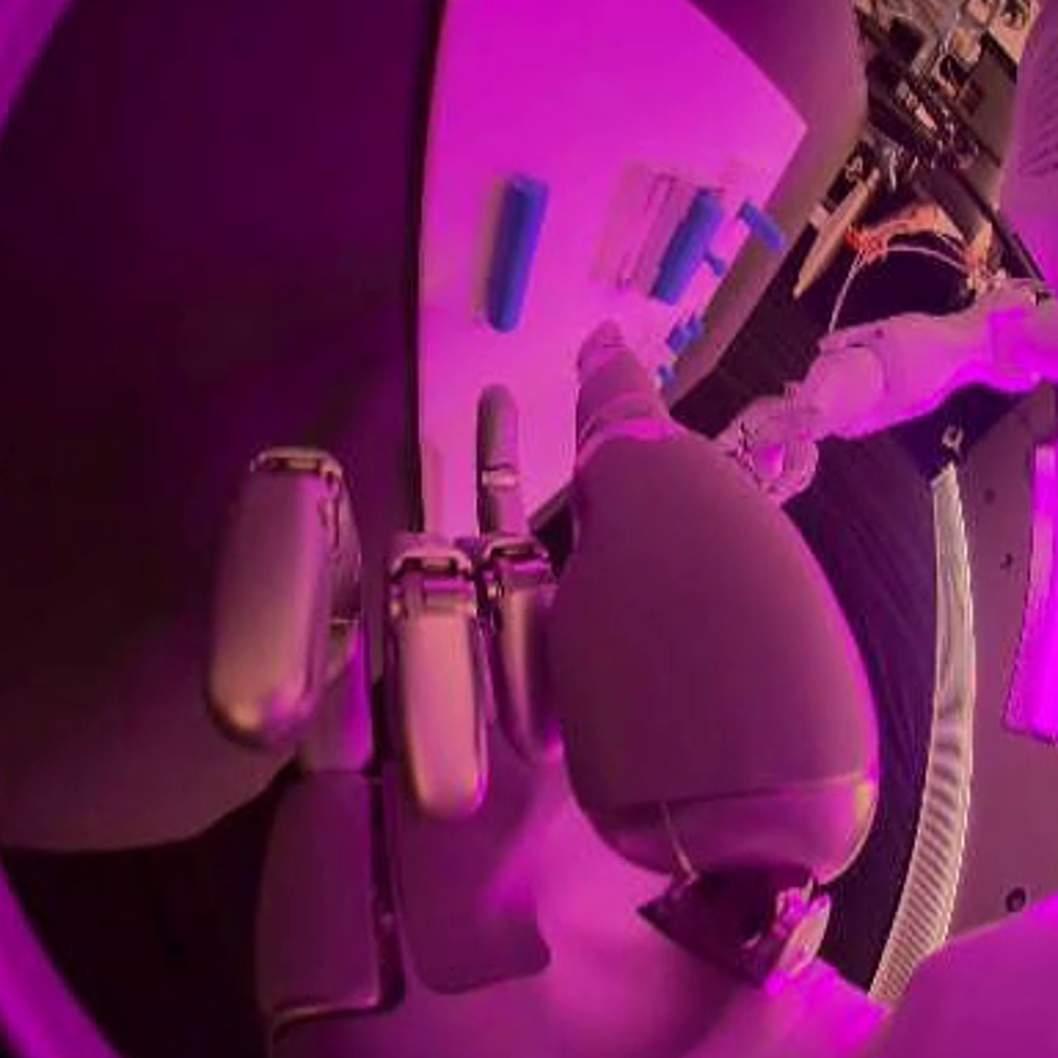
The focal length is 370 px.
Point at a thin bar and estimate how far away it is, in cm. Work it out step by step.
Pixel: (516, 252)
Endpoints: (496, 327), (530, 180)
Apparent size = √((530 - 496)² + (327 - 180)²) = 151 px
Real size ≈ 4.9 cm
Distance = focal length · real size / apparent size = 370 · 4.9 / 151 = 12.0 cm
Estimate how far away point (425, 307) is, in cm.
12.4
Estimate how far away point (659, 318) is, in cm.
31.4
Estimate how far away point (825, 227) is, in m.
1.177
